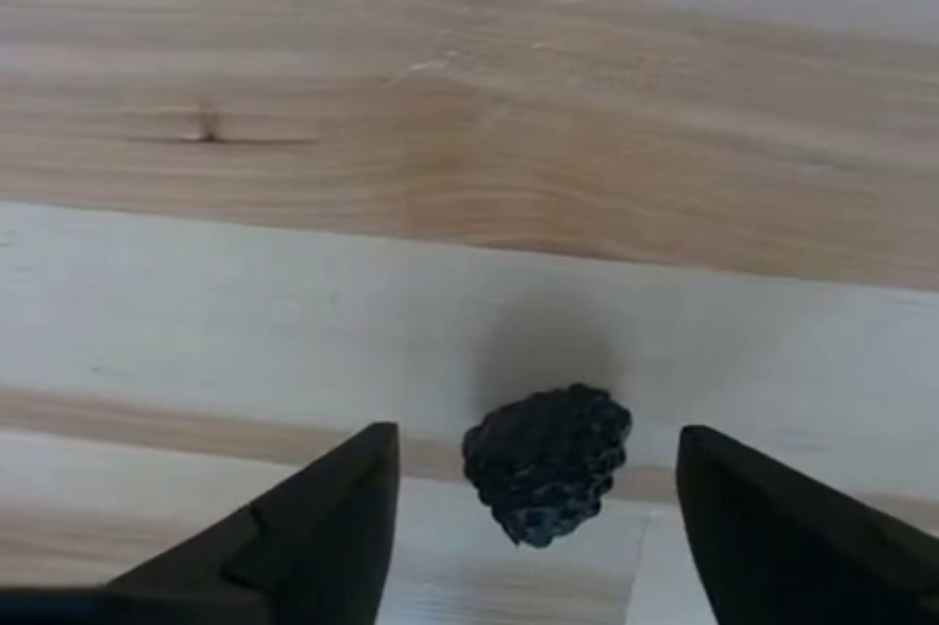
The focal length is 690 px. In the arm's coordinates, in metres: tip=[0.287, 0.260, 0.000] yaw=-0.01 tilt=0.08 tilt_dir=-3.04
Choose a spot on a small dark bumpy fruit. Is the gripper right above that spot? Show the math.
Small dark bumpy fruit: at (548, 461)
Going straight down, the gripper lands at: (542, 448)
Offset right in the image ≈ 0.000 m
Offset up in the image ≈ 0.001 m
Image right, in the arm's axes = (cos(yaw), sin(yaw)) = (cos(-0.01), sin(-0.01)) = (1.000, -0.010)
Image up, in the arm's axes = (-sin(yaw), cos(yaw)) = (0.010, 1.000)
Move = offset right * image right + offset up * image up = 0.000 * (1.000, -0.010) + 0.001 * (0.010, 1.000) = (0.000, 0.001) m
Goal = tip + move = (0.287, 0.260) + (0.000, 0.001) = (0.287, 0.261) m
Distance to move = sqrt(0.000^2 + 0.001^2) = 0.001 m
Lined up (within 0.02 m)? 0.001 < 0.02, so yes
